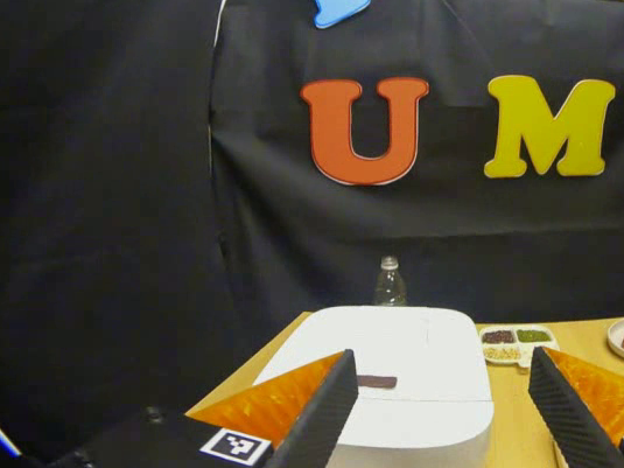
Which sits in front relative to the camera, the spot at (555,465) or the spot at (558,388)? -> Of the spot at (555,465) and the spot at (558,388), nearest the camera position is the spot at (558,388).
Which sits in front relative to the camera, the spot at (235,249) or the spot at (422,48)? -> Of the spot at (235,249) and the spot at (422,48), nearest the camera position is the spot at (422,48).
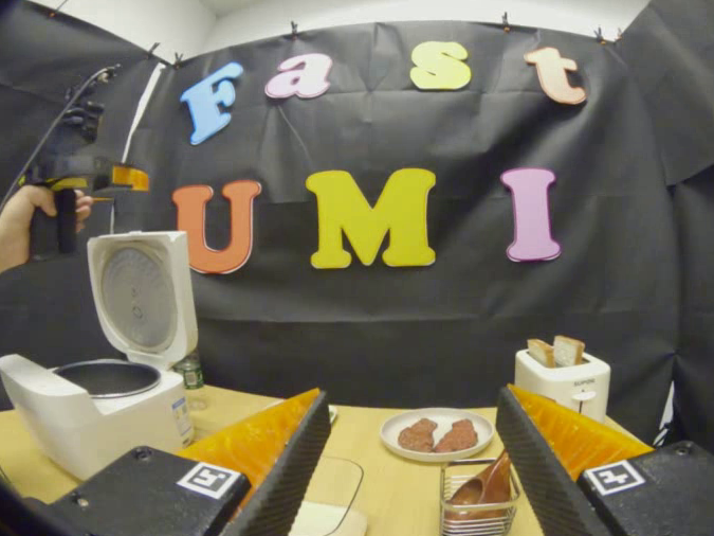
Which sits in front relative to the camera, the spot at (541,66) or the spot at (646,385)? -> Of the spot at (541,66) and the spot at (646,385), nearest the camera position is the spot at (646,385).
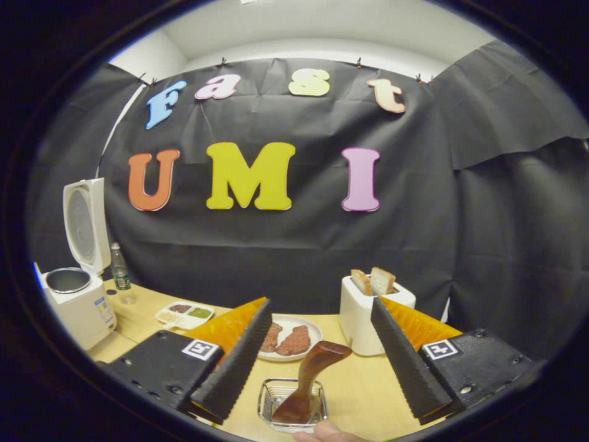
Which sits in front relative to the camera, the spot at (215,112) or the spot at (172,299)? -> Of the spot at (215,112) and the spot at (172,299), nearest the camera position is the spot at (172,299).
